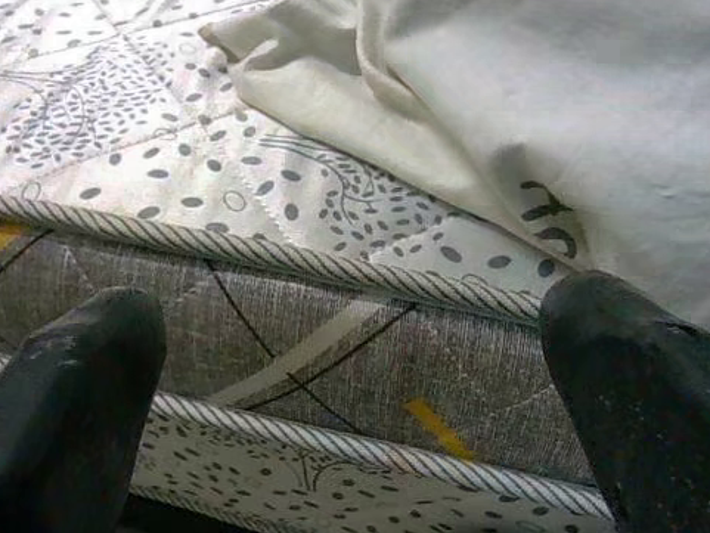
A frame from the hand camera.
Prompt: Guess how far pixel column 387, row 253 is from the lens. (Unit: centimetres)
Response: 21.9 centimetres

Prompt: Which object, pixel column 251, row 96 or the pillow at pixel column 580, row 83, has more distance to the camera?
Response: Pixel column 251, row 96

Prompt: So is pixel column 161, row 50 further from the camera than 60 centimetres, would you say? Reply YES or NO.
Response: NO

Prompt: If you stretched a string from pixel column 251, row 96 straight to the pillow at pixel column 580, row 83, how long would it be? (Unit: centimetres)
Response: 15.2 centimetres

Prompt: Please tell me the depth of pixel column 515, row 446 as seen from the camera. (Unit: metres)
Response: 0.218 metres

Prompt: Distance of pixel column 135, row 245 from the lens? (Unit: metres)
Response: 0.224 metres

